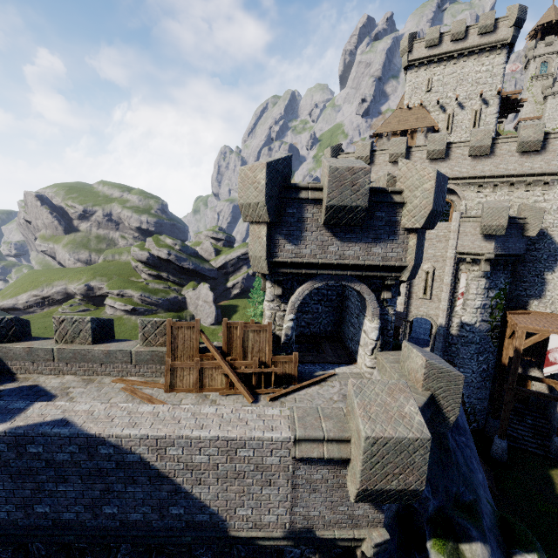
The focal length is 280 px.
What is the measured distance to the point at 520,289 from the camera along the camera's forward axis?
2223cm

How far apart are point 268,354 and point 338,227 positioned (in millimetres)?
4994

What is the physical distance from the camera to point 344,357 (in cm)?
1229

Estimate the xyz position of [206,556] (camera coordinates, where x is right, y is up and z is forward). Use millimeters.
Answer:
(-1850, -7057, 7090)

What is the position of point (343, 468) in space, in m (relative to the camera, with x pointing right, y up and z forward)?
(1.45, -4.24, 6.24)

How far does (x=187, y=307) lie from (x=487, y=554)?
59.4m

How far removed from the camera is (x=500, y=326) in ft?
70.7

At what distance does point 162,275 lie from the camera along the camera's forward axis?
203ft

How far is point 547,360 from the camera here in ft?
57.6

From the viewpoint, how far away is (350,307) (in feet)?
43.1

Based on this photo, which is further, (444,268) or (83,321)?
(444,268)

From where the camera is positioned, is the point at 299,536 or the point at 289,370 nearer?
the point at 299,536

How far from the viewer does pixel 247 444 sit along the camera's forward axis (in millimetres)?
6020

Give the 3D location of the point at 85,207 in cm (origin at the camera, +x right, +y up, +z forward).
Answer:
(-5402, 2003, 7769)

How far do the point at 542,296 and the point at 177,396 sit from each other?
26979 mm

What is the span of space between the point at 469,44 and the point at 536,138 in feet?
63.5

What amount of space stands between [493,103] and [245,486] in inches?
1662

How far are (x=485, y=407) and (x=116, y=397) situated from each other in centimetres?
2651

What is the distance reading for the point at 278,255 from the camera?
31.4ft

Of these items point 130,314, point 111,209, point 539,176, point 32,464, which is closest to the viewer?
point 32,464

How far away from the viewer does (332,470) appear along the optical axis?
6234 millimetres

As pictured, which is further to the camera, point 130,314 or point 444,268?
point 130,314

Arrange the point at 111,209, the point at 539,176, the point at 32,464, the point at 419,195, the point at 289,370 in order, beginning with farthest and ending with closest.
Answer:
1. the point at 111,209
2. the point at 539,176
3. the point at 289,370
4. the point at 419,195
5. the point at 32,464
